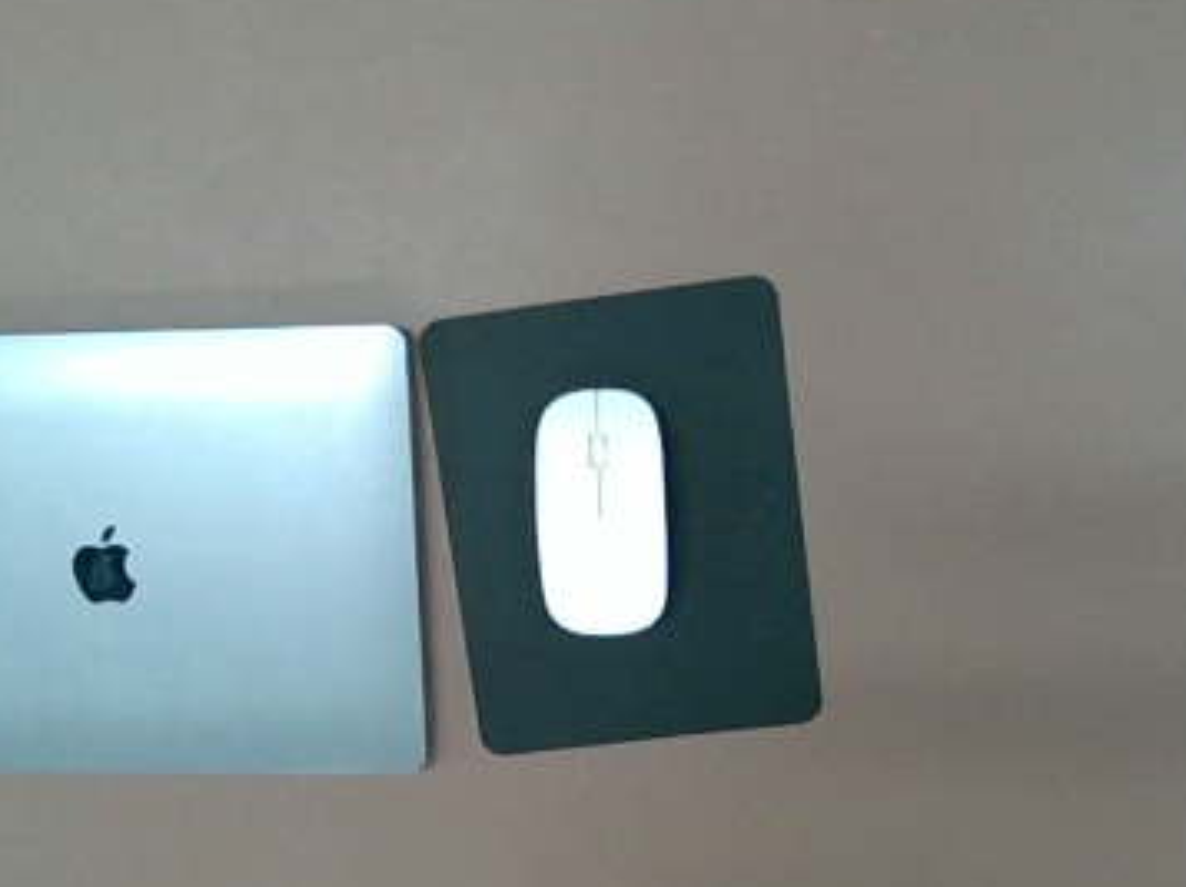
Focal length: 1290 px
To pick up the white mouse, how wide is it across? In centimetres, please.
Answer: 5.7 cm
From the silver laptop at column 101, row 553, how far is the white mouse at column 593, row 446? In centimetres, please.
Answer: 24.1 cm
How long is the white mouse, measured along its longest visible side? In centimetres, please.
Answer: 11.2 cm
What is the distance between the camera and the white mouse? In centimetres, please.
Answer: 57.4 cm
